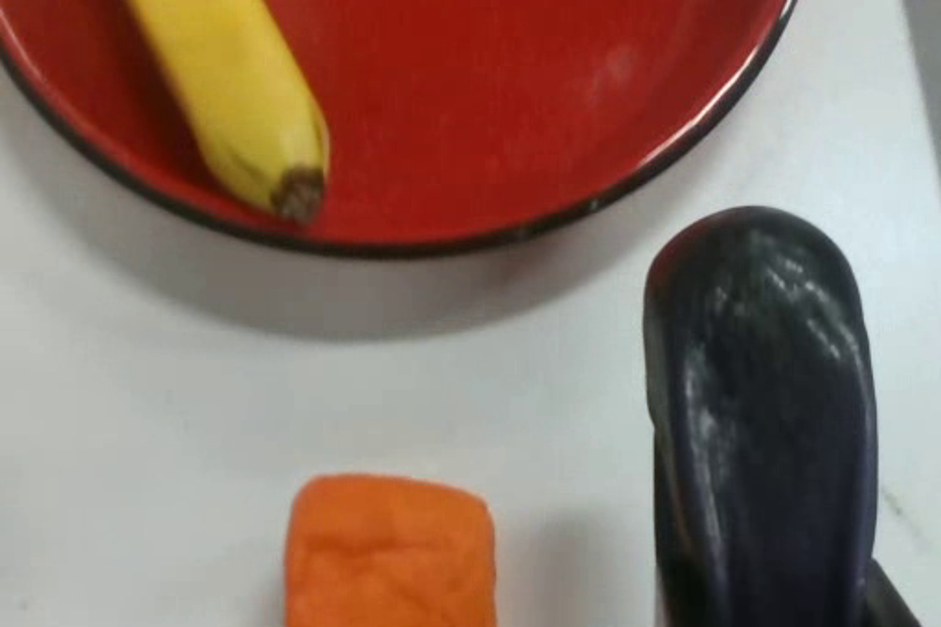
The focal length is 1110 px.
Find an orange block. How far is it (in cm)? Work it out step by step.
Position in the image: (390, 556)
Endpoints: (285, 597), (493, 597)
Size in pixels = 493 - 285 = 208 px
True size ≈ 4.6 cm
Distance from the camera = focal length * true size / size in pixels = 1110 * 4.6 / 208 = 24.5 cm
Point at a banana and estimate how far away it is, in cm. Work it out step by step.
Position in the image: (226, 59)
Endpoints: (185, 113), (294, 59)
Size in pixels = sqrt((294 - 185)^2 + (113 - 59)^2) = 122 px
True size ≈ 3.0 cm
Distance from the camera = focal length * true size / size in pixels = 1110 * 3.0 / 122 = 27.3 cm
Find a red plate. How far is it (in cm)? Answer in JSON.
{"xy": [497, 107], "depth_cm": 32.9}
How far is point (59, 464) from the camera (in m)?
0.308
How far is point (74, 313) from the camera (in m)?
0.317
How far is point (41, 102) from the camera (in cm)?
28.0
